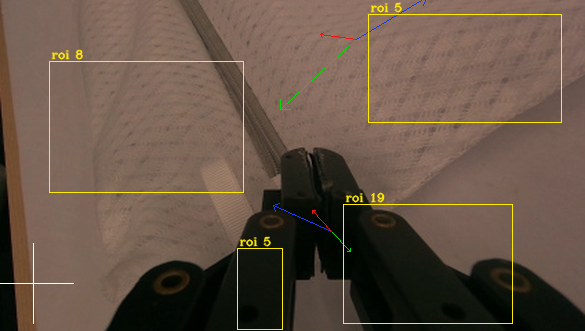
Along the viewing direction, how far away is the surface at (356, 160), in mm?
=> Depth: 99 mm.
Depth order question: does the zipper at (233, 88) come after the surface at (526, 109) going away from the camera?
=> Yes.
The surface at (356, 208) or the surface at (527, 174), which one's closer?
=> It looks like the surface at (356, 208) is nearer.
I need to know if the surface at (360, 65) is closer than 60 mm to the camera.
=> No.
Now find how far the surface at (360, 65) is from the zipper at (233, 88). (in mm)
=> About 56 mm.
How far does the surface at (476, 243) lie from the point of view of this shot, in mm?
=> Close to 93 mm.
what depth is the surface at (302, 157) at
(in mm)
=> Roughly 92 mm from the viewpoint.
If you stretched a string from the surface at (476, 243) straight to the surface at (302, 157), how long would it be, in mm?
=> approx 60 mm
